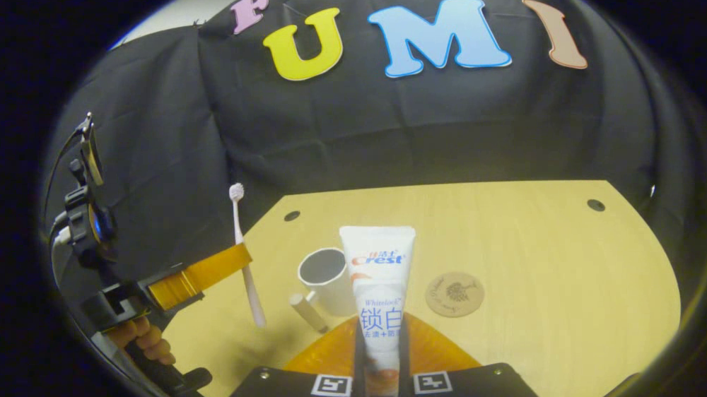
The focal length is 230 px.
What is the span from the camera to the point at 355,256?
0.380 feet

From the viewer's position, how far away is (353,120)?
2.203ft

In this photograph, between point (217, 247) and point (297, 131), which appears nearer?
point (297, 131)

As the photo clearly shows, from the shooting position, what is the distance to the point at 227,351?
25.6 cm

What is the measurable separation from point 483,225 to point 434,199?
16.2 centimetres

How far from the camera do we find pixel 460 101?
1.619ft

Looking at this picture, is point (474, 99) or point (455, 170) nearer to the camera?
point (474, 99)

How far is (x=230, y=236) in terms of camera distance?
37.84 inches

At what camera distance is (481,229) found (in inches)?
15.31

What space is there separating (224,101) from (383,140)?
29.43 inches

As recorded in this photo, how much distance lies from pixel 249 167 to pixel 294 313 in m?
0.802

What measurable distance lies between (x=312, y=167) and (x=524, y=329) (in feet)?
2.638

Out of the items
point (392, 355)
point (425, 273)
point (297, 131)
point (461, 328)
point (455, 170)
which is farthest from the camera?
point (297, 131)

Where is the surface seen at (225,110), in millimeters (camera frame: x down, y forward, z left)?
(-453, 824, 577)

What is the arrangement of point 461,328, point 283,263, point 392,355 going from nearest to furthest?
point 392,355 < point 461,328 < point 283,263

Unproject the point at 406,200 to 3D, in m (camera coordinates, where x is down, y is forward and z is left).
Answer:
(0.004, 0.568, -0.134)

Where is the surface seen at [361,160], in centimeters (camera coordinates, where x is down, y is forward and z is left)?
(-14.0, 73.0, -2.5)

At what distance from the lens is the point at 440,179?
63.8 centimetres

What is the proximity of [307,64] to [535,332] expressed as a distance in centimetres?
93.5

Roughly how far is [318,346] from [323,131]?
2.387 ft

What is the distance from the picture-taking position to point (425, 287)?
312 mm

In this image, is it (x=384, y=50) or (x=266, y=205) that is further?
(x=266, y=205)

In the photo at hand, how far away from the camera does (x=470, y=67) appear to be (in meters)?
0.425
